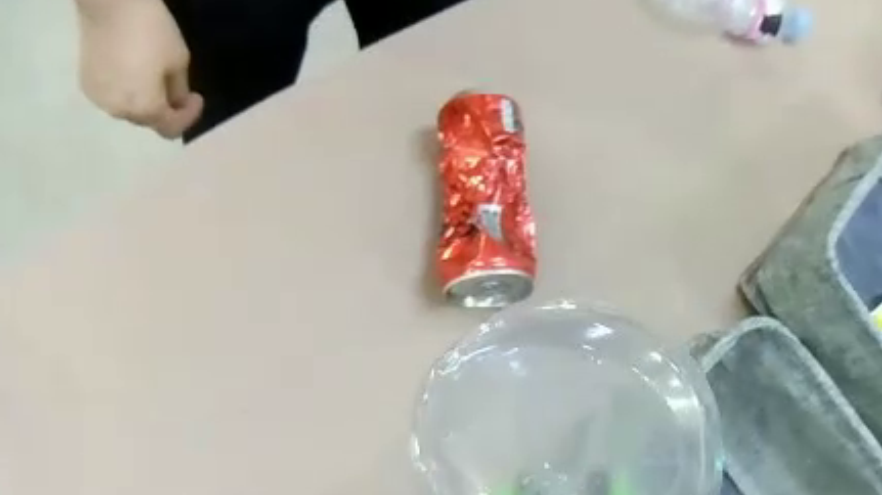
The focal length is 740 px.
1. To keep a tool well away from the crushed red can @ column 490, row 230, on which side of the bottle @ column 743, row 7 should it wait, right or left in the image?
right
2. Which way must the camera pan, right or left, for the bottle @ column 743, row 7 to leave the frame without ever passing the middle?
left
3. After applying np.flipud to the image, which would appear lower, the bottle @ column 743, row 7 or the crushed red can @ column 490, row 230?
the bottle
4. Suppose the image is a map with north at the bottom. Is the bottle @ column 743, row 7 north of the crushed red can @ column 490, row 230?
no
